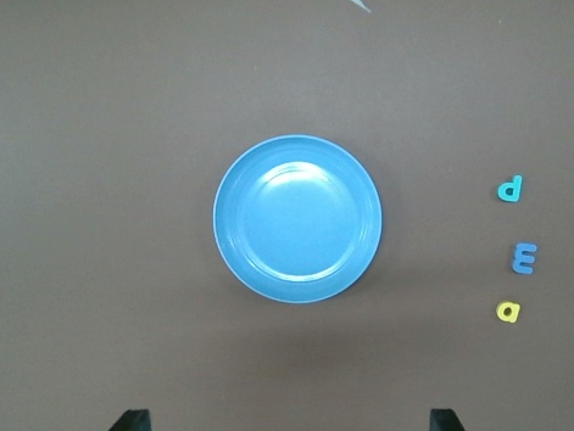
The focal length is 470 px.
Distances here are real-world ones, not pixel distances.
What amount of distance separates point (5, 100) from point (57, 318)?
27.7 centimetres

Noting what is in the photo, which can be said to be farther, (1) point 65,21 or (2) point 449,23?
(1) point 65,21

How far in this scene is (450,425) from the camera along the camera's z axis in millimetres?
128

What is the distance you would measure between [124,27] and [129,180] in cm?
18.0

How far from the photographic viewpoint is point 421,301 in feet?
1.863

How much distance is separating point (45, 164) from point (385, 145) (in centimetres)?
41.8

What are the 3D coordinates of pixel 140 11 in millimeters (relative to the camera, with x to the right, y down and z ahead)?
(-171, -239, 580)

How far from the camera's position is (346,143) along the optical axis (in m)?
0.564

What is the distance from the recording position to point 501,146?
543 millimetres

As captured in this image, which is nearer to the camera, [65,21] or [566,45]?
[566,45]

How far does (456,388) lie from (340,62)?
1.396 feet

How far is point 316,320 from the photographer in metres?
0.584

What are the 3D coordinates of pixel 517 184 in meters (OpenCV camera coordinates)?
(0.271, -0.037, 0.538)

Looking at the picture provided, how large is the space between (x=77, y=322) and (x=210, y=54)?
0.376 metres

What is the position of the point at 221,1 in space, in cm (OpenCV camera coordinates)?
(-7.6, -24.8, 56.8)

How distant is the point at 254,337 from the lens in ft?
1.950

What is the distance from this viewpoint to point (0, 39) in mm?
601

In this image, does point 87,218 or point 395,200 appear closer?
point 395,200

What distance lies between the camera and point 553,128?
535 mm

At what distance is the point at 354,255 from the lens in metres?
0.560

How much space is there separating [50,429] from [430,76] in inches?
26.19
